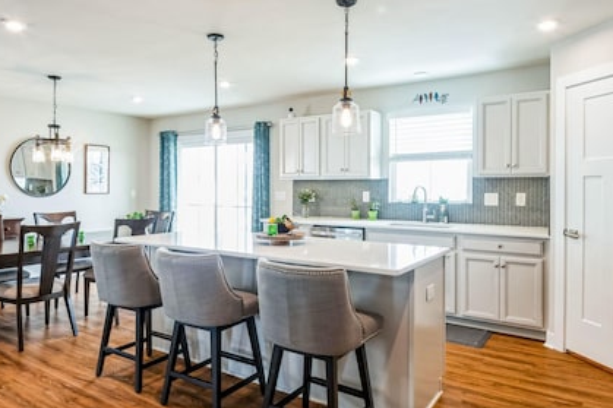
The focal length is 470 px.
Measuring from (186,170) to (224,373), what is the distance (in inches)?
180

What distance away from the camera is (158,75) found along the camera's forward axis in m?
4.81

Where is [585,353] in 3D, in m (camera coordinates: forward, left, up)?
(3.69, -2.09, -1.11)

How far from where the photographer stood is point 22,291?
3.91 metres

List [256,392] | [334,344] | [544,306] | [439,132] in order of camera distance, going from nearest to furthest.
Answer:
[334,344] < [256,392] < [544,306] < [439,132]

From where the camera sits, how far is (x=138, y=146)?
7.53m

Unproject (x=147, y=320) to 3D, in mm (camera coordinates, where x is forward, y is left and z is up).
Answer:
(3582, 1221, -888)

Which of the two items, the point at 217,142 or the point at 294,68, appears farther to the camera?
the point at 294,68

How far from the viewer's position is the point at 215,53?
4011 mm

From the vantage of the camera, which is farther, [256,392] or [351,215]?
[351,215]

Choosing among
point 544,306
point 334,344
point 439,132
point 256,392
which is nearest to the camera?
point 334,344

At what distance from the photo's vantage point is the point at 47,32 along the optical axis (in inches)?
135

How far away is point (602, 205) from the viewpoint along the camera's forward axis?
3505 mm

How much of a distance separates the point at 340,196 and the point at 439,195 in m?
1.24

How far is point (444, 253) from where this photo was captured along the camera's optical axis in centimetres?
289

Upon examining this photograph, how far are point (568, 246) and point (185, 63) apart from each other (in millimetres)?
3652

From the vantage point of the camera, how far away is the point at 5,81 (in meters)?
4.92

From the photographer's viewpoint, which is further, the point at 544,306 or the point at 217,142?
the point at 544,306

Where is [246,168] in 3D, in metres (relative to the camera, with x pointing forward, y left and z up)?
(6.77, 0.88, 0.52)

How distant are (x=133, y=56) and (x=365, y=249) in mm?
2738

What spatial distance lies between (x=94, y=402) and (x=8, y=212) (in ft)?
13.4

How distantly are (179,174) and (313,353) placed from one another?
18.5ft

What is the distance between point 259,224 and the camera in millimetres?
6405
